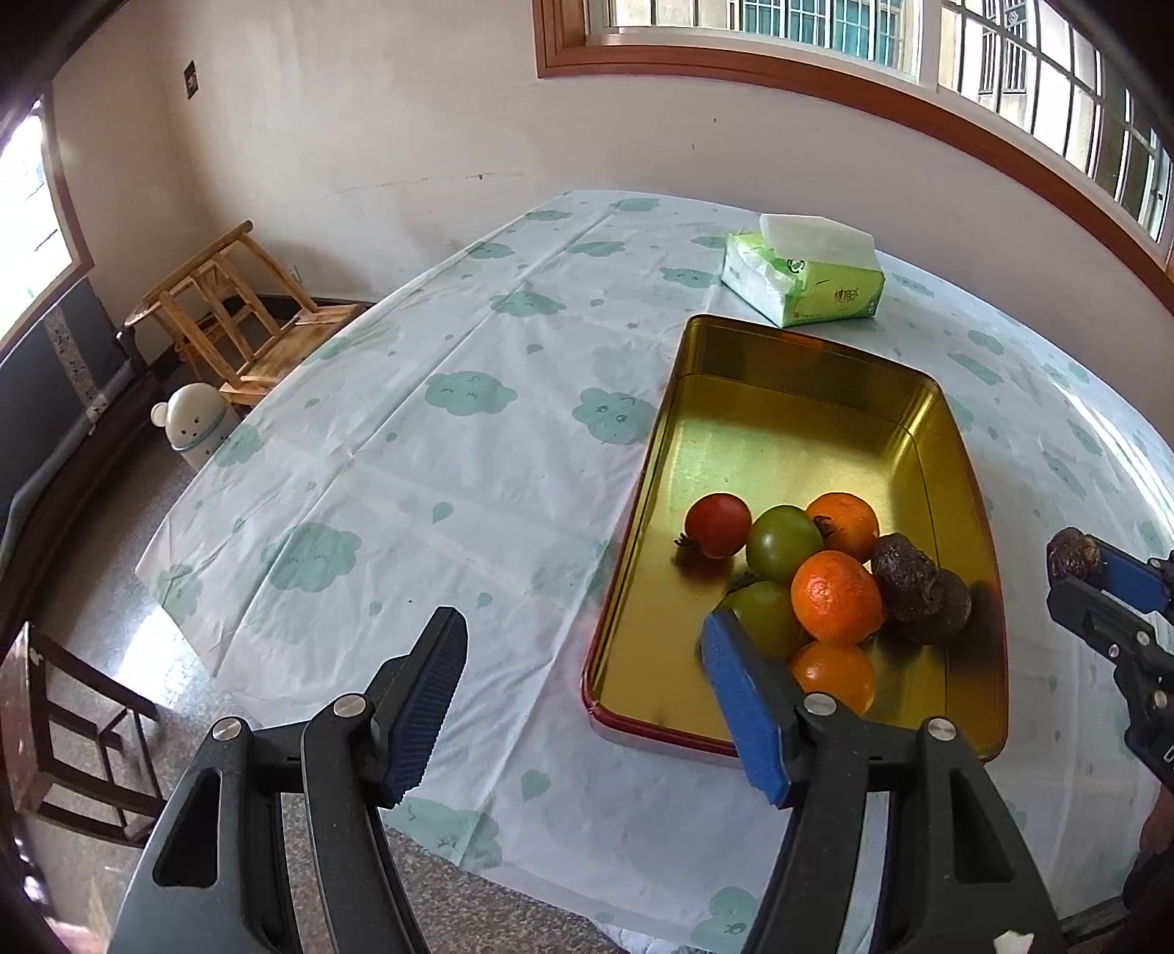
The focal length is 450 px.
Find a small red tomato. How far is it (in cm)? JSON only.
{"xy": [719, 521], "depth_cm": 19.3}
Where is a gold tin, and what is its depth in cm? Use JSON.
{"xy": [768, 415], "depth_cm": 26.9}
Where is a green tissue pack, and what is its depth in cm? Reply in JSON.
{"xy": [792, 289], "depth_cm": 30.7}
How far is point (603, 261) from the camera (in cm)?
41.7
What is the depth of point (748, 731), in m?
0.077
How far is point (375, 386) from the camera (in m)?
0.308
